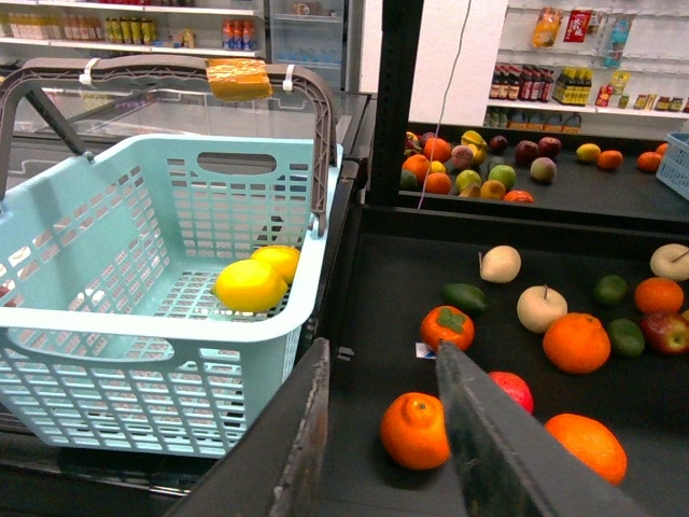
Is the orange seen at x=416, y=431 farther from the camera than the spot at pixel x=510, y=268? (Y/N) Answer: N
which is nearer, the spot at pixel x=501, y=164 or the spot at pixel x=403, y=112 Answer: the spot at pixel x=403, y=112
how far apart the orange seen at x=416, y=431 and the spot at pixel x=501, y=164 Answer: 1.143 meters
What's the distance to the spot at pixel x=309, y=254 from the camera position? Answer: 0.314 meters
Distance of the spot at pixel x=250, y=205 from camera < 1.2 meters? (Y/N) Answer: Y
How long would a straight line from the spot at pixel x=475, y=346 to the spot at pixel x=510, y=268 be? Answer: 0.221 meters
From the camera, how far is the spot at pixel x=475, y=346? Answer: 0.737 meters
